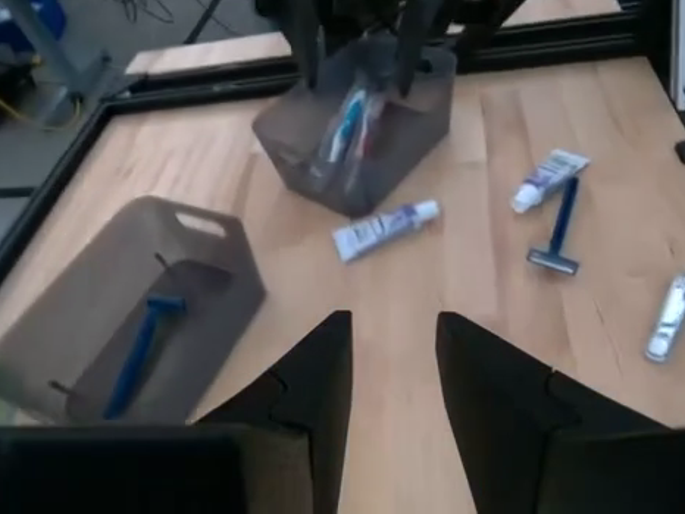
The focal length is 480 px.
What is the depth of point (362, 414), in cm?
35.4
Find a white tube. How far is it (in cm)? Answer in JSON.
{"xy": [374, 232], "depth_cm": 44.8}
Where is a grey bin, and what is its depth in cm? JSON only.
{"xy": [288, 125], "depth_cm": 51.6}
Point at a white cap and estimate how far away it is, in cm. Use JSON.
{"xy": [528, 197], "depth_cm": 43.3}
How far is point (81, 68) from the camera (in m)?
2.714
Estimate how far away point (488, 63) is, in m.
0.592
